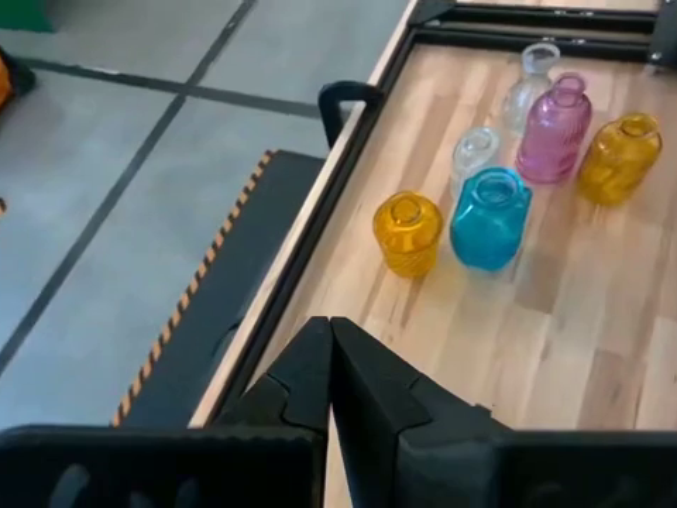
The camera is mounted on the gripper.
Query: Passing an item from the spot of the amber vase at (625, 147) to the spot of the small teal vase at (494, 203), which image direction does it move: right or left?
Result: Left
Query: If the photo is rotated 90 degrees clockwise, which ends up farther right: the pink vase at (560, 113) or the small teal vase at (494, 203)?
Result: The pink vase
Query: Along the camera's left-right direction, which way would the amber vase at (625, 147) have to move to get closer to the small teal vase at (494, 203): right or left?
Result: Left
